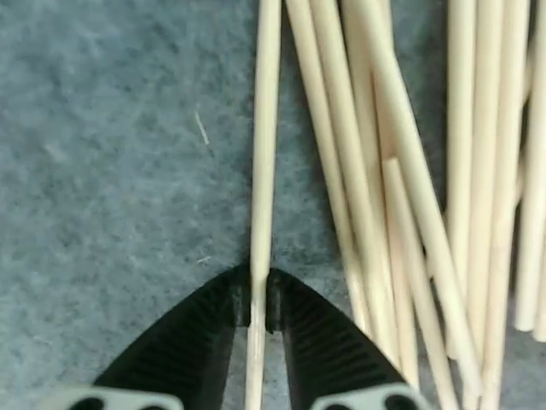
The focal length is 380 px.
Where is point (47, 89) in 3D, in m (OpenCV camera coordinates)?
(-0.059, -0.029, 0.097)

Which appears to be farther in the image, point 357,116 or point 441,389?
point 441,389

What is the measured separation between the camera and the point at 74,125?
10.0 cm

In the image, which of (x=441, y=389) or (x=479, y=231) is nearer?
(x=479, y=231)

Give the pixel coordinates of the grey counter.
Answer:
(101,171)

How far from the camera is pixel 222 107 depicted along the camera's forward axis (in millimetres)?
99

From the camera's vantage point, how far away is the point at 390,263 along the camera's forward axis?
0.367 ft

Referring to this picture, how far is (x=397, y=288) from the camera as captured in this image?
114 millimetres

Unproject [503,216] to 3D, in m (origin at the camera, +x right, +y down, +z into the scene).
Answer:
(0.059, 0.003, 0.104)

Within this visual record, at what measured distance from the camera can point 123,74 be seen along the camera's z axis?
3.76 inches

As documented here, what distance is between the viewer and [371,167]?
0.10m

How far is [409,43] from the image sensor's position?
95 millimetres

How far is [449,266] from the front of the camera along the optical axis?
0.10 meters

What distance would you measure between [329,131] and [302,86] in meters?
0.01

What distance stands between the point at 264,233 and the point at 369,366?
44mm

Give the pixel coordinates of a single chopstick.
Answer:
(263, 153)

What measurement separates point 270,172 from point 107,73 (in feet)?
0.15

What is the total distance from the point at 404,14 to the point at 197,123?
0.06 meters
